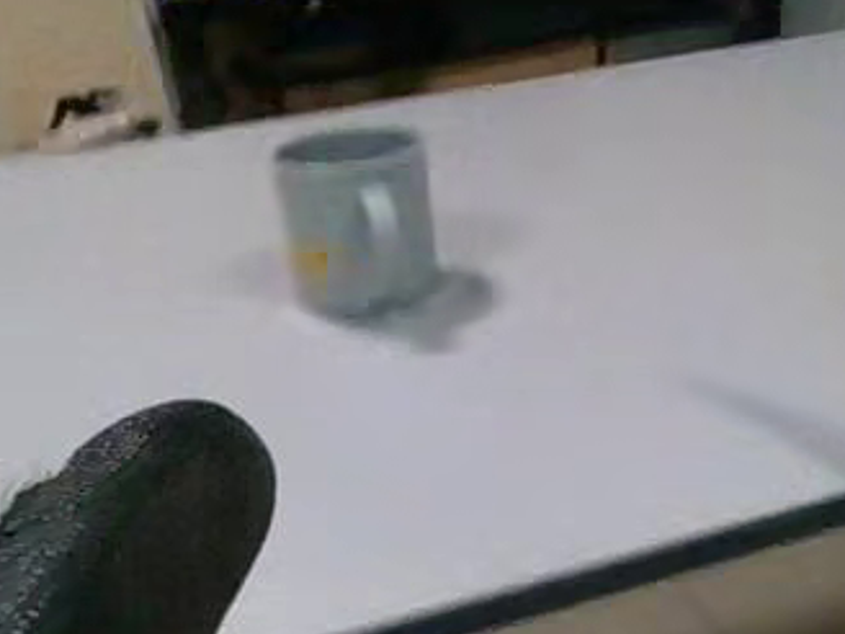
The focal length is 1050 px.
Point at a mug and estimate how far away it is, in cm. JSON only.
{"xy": [351, 184], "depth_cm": 48.8}
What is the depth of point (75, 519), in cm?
7.2
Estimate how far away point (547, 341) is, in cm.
48.8
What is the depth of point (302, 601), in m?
0.336
